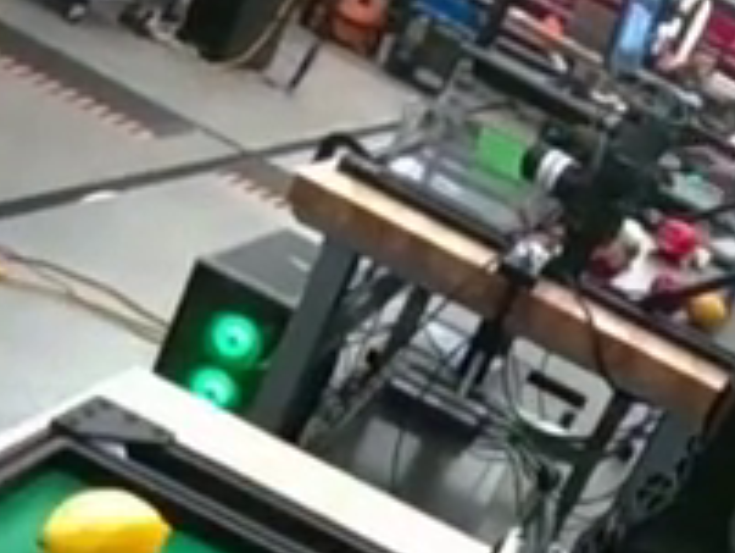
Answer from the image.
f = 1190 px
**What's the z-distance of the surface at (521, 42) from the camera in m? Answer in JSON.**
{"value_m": 3.61}

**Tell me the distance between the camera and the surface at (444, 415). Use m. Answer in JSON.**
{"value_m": 2.91}

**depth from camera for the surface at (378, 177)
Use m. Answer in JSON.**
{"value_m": 1.99}

